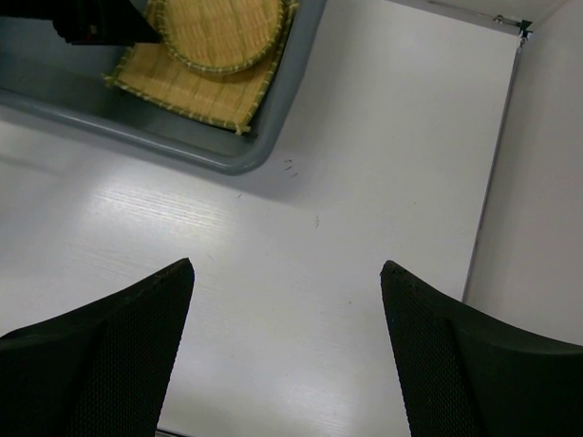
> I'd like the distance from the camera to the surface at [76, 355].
74 mm
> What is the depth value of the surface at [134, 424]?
99 mm
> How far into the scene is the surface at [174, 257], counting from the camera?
535 mm
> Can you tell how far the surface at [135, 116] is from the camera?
543 mm
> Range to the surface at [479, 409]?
67 mm
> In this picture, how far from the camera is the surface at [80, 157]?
545 mm
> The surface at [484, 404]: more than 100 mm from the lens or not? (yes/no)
no
